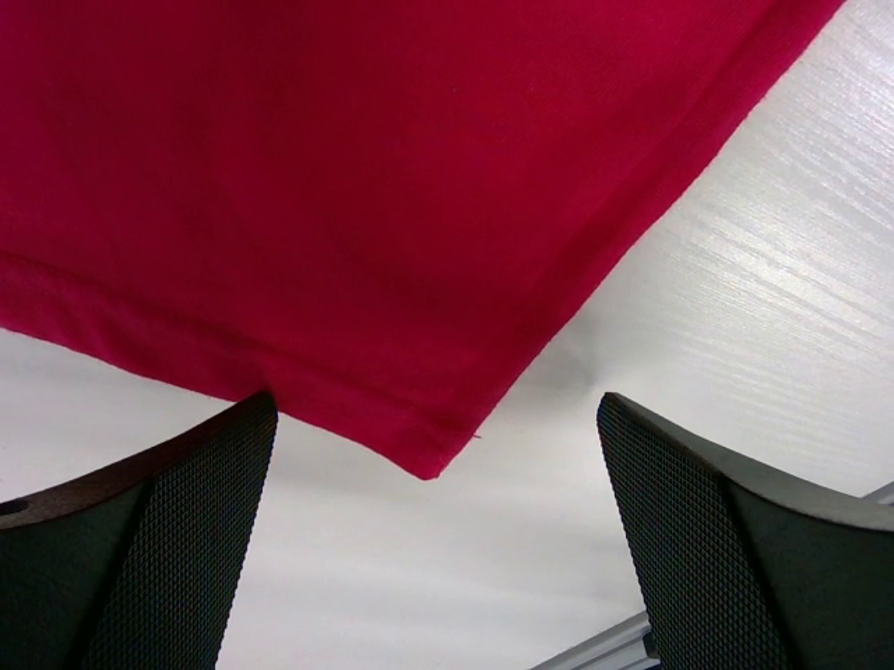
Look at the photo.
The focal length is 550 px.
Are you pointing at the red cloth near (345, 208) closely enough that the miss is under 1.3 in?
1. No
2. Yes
1

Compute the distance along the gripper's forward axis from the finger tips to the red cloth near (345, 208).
0.9 cm

